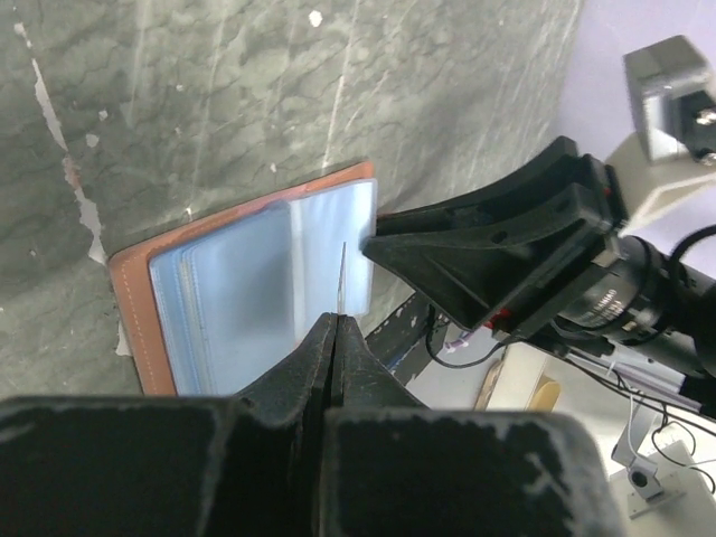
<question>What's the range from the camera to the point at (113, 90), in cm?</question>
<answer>13.8 cm from the camera.</answer>
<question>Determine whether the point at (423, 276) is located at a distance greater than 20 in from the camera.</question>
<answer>nope</answer>
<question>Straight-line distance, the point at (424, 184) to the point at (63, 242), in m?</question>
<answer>Roughly 0.254 m in a straight line.</answer>
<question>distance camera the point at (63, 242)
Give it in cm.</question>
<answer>It's roughly 14.2 cm from the lens.</answer>
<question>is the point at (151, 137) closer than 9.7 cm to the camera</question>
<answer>nope</answer>
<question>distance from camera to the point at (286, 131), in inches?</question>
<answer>That's 8.1 in.</answer>
